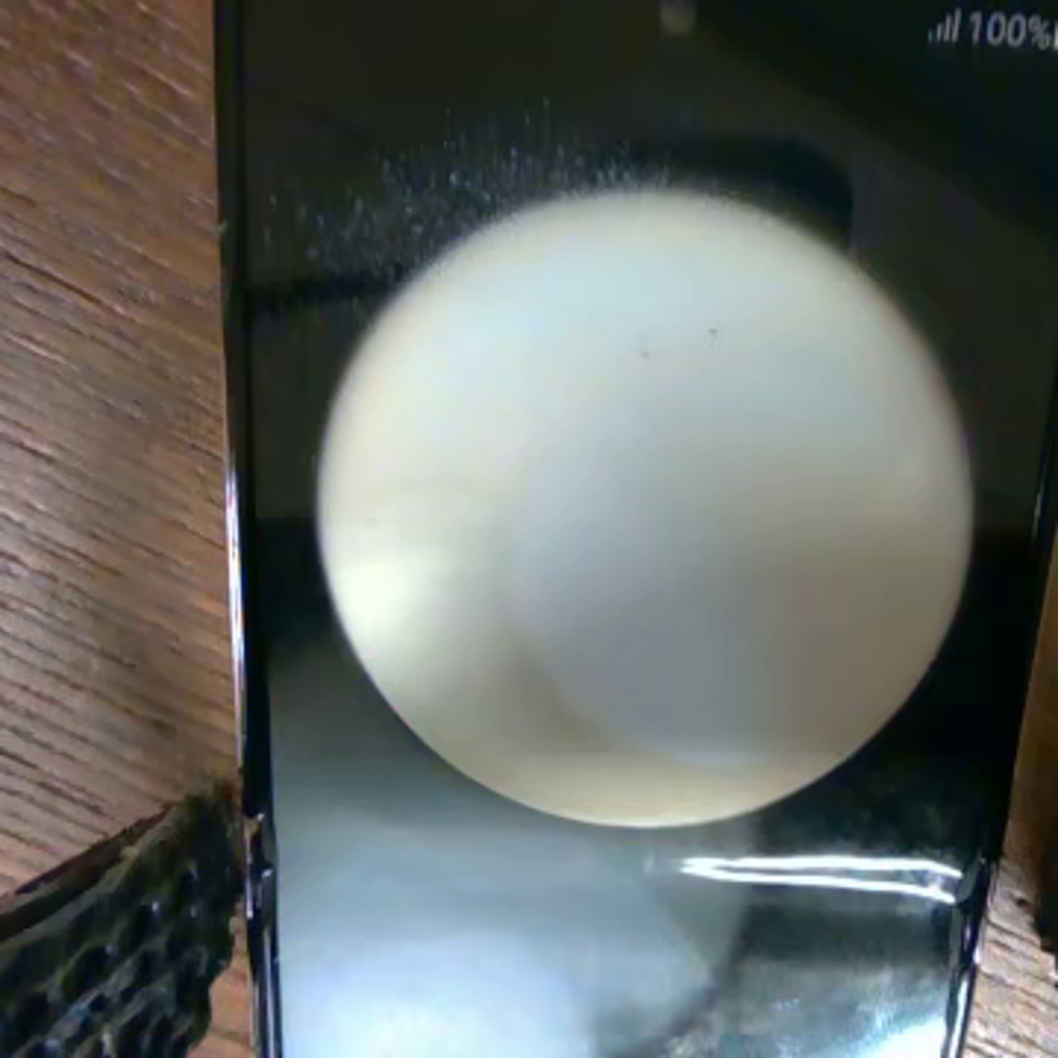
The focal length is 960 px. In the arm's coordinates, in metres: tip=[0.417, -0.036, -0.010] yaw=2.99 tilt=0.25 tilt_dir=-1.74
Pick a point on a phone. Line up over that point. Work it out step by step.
Phone: at (471, 924)
Going straight down, the gripper lands at: (652, 868)
Gap right in the picture ≈ -0.017 m
Gap up in the picture ≈ -0.003 m
Picture right, in the arm's axes = (cos(yaw), sin(yaw)) = (cos(2.99), sin(2.99)) = (-0.989, 0.151)
Picture up, in the arm's axes = (-sin(yaw), cos(yaw)) = (-0.151, -0.989)
Move = gap right * picture right + gap up * picture up = -0.017 * (-0.989, 0.151) + (-0.003) * (-0.151, -0.989) = (0.017, 0.000) m
Target = tip + move = (0.417, -0.036) + (0.017, 0.000) = (0.434, -0.036) m
Distance to move = sqrt(0.017^2 + 0.000^2) = 0.017 m
Already lined up (within 0.02 m)? 0.017 < 0.02, so yes
